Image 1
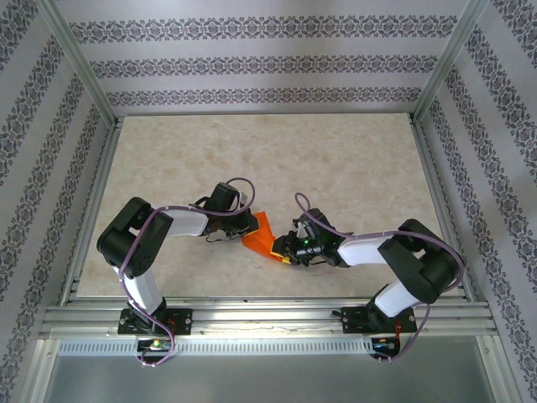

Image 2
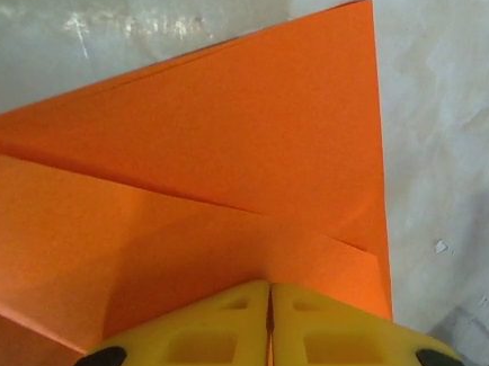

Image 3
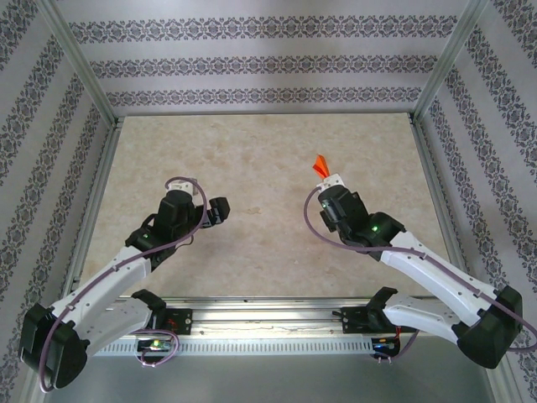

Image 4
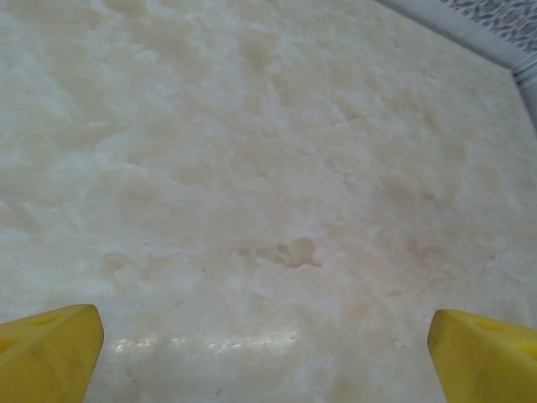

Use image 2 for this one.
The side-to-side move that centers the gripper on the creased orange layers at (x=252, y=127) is 0.3cm to the left.
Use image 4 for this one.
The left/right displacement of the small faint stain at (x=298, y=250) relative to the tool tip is 2.9cm to the right.
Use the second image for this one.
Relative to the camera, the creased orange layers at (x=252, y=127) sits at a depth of 7.9cm.
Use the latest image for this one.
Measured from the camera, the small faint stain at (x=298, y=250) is 29.0cm away.
